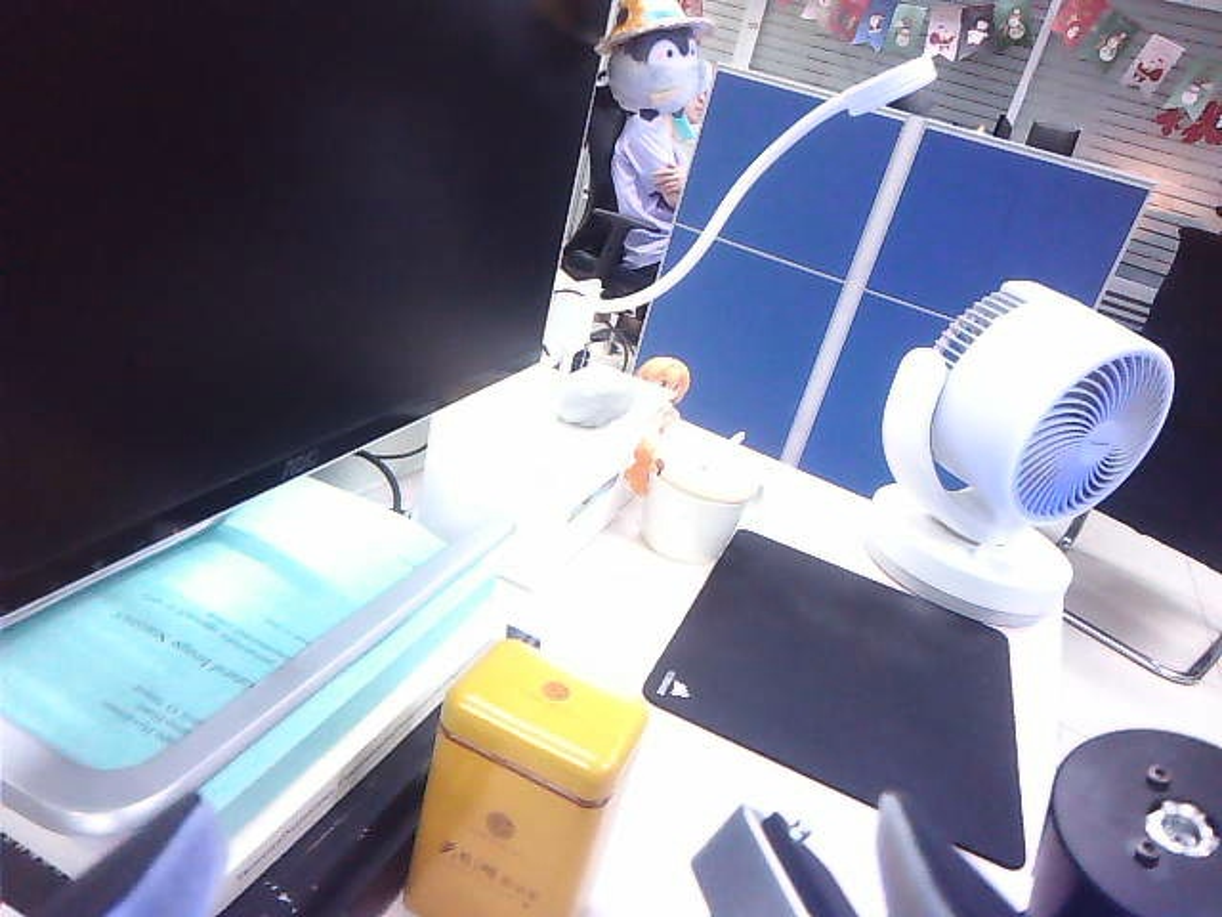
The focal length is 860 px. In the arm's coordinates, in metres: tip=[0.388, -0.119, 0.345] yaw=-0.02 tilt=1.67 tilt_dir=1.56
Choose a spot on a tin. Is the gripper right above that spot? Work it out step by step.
Tin: at (526, 772)
Going straight down, the gripper lands: below the image
Offset right in the image ≈ -0.004 m
Offset up in the image ≈ 0.217 m
Image right, in the arm's axes = (cos(yaw), sin(yaw)) = (cos(-0.02), sin(-0.02)) = (1.000, -0.020)
Image up, in the arm's axes = (-sin(yaw), cos(yaw)) = (0.020, 1.000)
Move = offset right · image right + offset up · image up = -0.004 · (1.000, -0.020) + 0.217 · (0.020, 1.000) = (0.000, 0.217) m
Goal = tip + move = (0.388, -0.119) + (0.000, 0.217) = (0.388, 0.098) m
Length of the move = √(0.000² + 0.217²) = 0.217 m
Lined up (within 0.02 m)? 0.217 ≥ 0.02, so no
